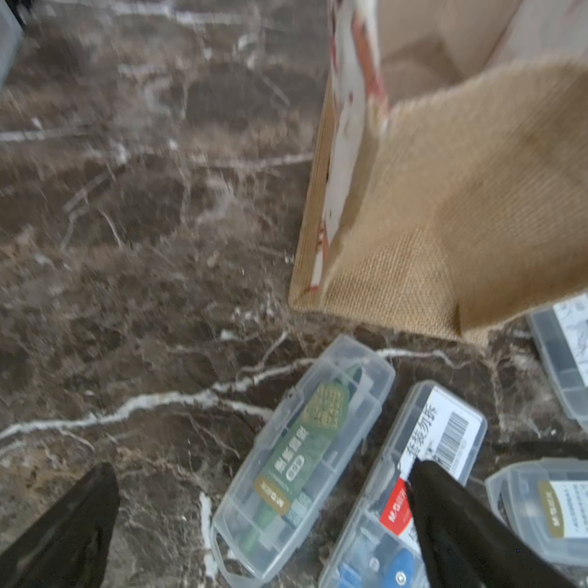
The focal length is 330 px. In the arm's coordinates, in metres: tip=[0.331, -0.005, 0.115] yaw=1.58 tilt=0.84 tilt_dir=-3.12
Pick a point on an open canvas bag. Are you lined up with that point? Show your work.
Open canvas bag: at (510, 204)
Spot straight below the gripper: (266, 457)
Error right in the picture ≈ 0.102 m
Error up in the picture ≈ 0.094 m
Picture right, in the arm's axes = (cos(yaw), sin(yaw)) = (cos(1.58), sin(1.58)) = (-0.009, 1.000)
Picture up, in the arm's axes = (-sin(yaw), cos(yaw)) = (-1.000, -0.009)
Move = error right × picture right + error up × picture up = 0.102 × (-0.009, 1.000) + 0.094 × (-1.000, -0.009) = (-0.095, 0.101) m
Target = tip + move = (0.331, -0.005) + (-0.095, 0.101) = (0.236, 0.096) m
Distance to move = √((-0.095)² + 0.101²) = 0.139 m
Lined up (within 0.02 m)? 0.139 ≥ 0.02, so no
